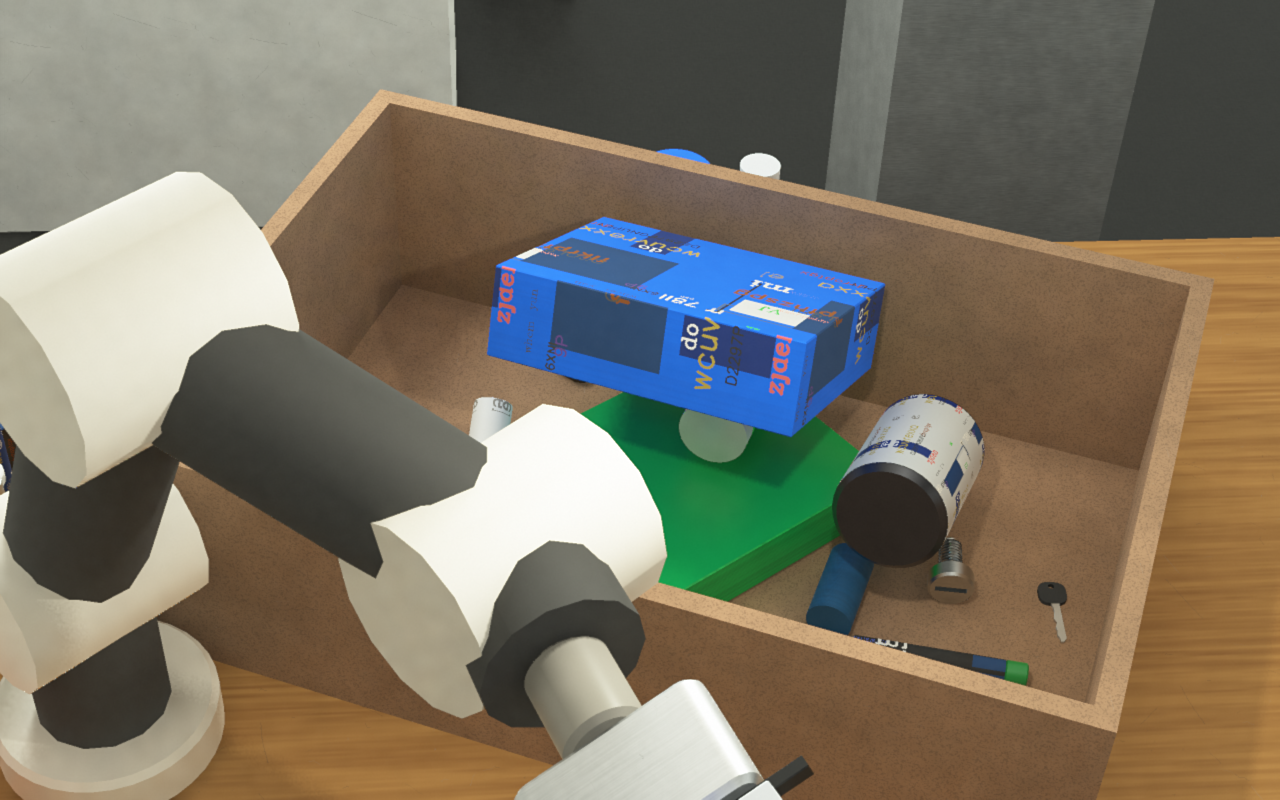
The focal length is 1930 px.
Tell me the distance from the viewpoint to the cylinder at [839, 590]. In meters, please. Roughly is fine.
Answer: 1.2 m
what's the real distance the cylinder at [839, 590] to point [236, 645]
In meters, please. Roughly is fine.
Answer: 0.4 m
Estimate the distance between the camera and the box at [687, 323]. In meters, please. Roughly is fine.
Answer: 1.2 m
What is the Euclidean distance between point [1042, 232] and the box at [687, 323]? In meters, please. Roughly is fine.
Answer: 1.4 m
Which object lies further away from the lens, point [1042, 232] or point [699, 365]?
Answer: point [1042, 232]
